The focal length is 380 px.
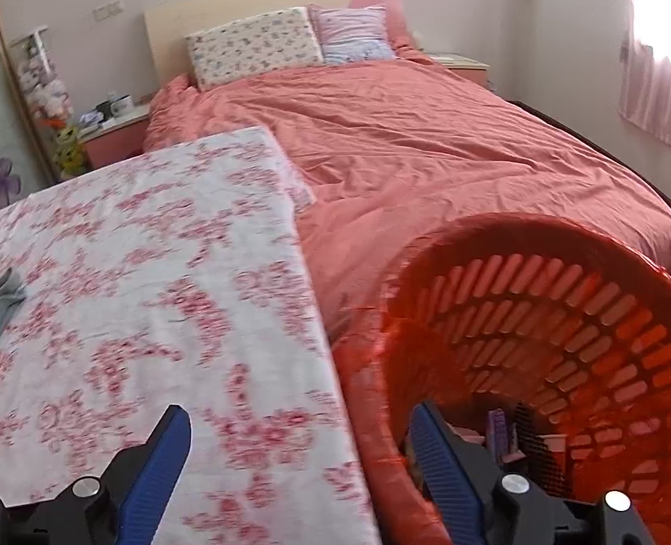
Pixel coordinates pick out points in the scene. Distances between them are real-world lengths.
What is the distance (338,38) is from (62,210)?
76.18 inches

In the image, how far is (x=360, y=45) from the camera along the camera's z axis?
6.011ft

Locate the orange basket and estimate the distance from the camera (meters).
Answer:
(583, 341), 0.296 meters

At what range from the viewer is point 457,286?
0.956ft

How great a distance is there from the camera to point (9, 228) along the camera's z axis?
0.33 m

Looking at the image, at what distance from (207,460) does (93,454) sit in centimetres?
6.1

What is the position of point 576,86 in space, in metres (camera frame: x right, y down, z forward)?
(1.670, -1.313, 2.019)

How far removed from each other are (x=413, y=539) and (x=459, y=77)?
1.90m

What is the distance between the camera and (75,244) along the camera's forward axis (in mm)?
279

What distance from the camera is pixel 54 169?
1817 mm

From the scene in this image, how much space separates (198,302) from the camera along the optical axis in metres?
0.21

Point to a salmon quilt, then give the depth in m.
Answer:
(427,155), 0.942 m

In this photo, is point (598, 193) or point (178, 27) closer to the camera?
point (598, 193)

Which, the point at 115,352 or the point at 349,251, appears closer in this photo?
the point at 115,352

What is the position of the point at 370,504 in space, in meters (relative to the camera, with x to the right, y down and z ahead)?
(0.015, 0.089, 0.128)

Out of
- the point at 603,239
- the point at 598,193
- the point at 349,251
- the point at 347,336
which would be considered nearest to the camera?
the point at 347,336

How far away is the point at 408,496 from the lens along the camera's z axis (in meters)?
0.14

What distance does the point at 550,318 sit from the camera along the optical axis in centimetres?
30.9

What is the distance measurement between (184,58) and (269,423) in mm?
2151
